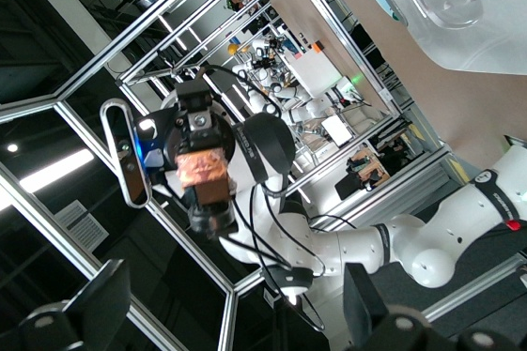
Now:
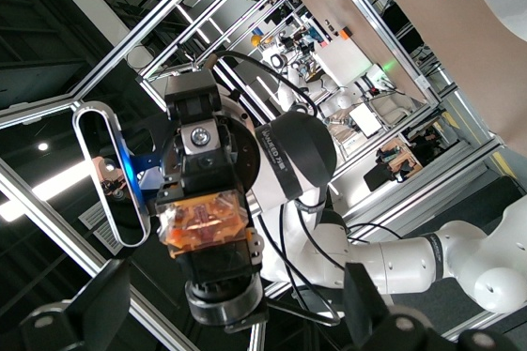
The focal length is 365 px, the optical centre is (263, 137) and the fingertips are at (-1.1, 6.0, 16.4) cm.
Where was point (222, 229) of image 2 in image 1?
[213, 171]
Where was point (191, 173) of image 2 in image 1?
[195, 139]
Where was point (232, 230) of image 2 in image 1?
[218, 176]
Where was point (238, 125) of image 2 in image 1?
[220, 119]
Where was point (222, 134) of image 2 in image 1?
[213, 119]
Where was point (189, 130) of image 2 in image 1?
[193, 116]
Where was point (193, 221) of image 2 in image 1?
[196, 167]
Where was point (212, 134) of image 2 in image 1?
[207, 119]
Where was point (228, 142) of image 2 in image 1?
[216, 125]
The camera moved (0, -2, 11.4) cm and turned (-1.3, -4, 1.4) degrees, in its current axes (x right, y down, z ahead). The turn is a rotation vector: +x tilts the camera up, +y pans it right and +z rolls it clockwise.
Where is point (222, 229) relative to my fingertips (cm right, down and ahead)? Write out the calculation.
Same point in image 1: (213, 171)
Lens distortion: small
With the camera's turn undone = (213, 171) rotated by (1.3, 4, -1.4) degrees = (240, 163)
Parallax in y = 163 - 229 = -66 px
Pixels from centre = 163 - 137 = 26 px
Depth = (focal length × move down - pixels from centre × move ahead) / parallax = (365 × (-2) - 26 × 11.4) / (-66) = (-730 - 296.4) / (-66) = -1026.4 / (-66) = 15.6 cm
Right of the camera = (x - centre x) × depth / focal length = (222 - 263) × 15.6 / 365 = -1.8 cm
Down from the camera = (y - centre y) × depth / focal length = (229 - 137) × 15.6 / 365 = 3.9 cm
From the fingertips = (right, down, depth) - fingertips = (-1.8, 3.9, 15.6) - (-1.1, 6.0, 16.4) = (-0.7, -2.1, -0.8) cm
Would closing now pinch that exact spot? no
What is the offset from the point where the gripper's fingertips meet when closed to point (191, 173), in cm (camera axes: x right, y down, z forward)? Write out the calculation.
Same point in image 1: (195, 139)
Lens distortion: small
With the camera's turn undone = (195, 139) rotated by (1.3, 4, -1.4) degrees = (221, 132)
Parallax in y = 132 - 173 = -41 px
Pixels from centre = 132 - 137 = -5 px
Depth = (focal length × move down - pixels from centre × move ahead) / parallax = (365 × (-2) - (-5) × 11.4) / (-41) = (-730 - (-57)) / (-41) = -673 / (-41) = 16.4 cm
Right of the camera = (x - centre x) × depth / focal length = (191 - 263) × 16.4 / 365 = -3.2 cm
Down from the camera = (y - centre y) × depth / focal length = (173 - 137) × 16.4 / 365 = 1.6 cm
From the fingertips = (right, down, depth) - fingertips = (-3.2, 1.6, 16.4) - (-1.1, 6.0, 16.4) = (-2.1, -4.4, 0.0) cm
Would closing now pinch that exact spot? no
